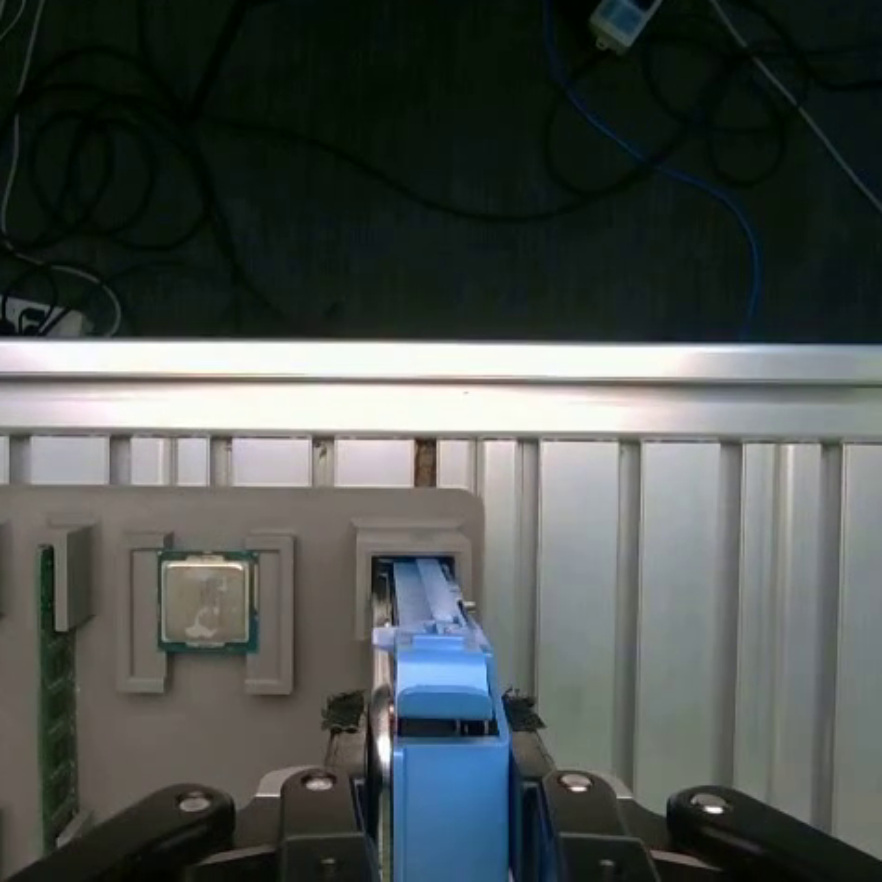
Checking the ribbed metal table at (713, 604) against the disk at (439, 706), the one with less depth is the disk.
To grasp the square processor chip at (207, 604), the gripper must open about 4 centimetres.
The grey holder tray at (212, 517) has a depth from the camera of 28 centimetres.
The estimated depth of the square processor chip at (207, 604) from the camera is 27 centimetres.
